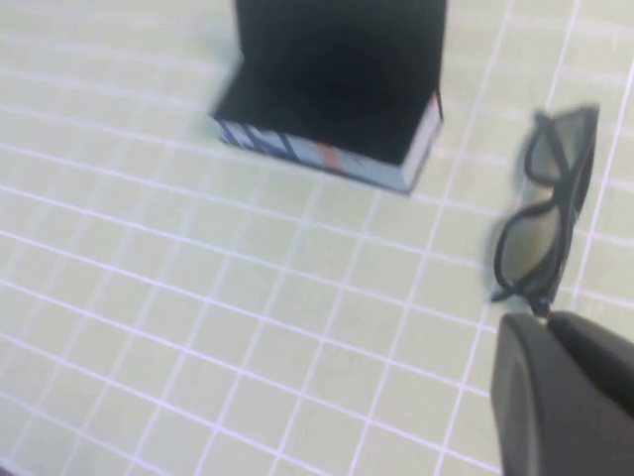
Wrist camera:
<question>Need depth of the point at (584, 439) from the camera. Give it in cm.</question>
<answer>Somewhere near 7.0 centimeters.</answer>
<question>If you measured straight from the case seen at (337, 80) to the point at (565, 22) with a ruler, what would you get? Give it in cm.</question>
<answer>My estimate is 18.7 centimeters.</answer>
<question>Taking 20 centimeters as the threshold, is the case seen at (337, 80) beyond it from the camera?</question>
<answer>Yes</answer>
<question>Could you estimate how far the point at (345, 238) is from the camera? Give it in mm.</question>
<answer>Around 449 millimeters.</answer>
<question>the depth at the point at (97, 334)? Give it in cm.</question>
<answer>About 47.3 centimeters.</answer>
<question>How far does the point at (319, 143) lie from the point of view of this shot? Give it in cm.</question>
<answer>Roughly 44.1 centimeters from the viewpoint.</answer>
